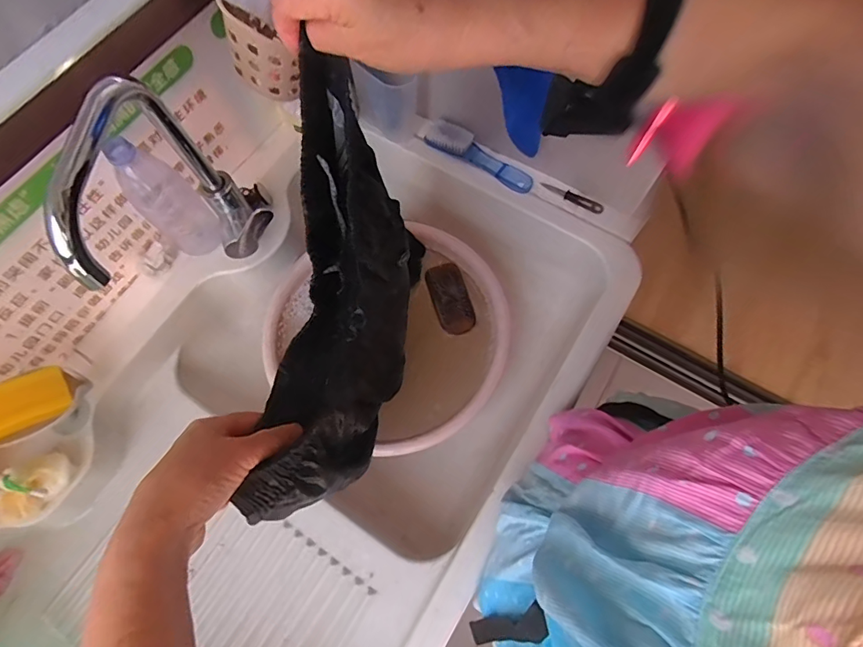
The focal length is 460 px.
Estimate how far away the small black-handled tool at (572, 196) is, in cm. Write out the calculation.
Edge pixels: (540, 183), (603, 211)
Physical size across the line of sight ≈ 10.7 cm
Size in pixels = √((603 − 540)² + (211 − 183)²) = 69 px
Depth = focal length × physical size / size in pixels = 460 × 10.7 / 69 = 71.3 cm
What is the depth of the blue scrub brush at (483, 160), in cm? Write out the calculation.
Edge pixels: (424, 125), (533, 184)
Physical size across the line of sight ≈ 19.6 cm
Size in pixels = √((533 − 424)² + (184 − 125)²) = 124 px
Depth = focal length × physical size / size in pixels = 460 × 19.6 / 124 = 72.7 cm
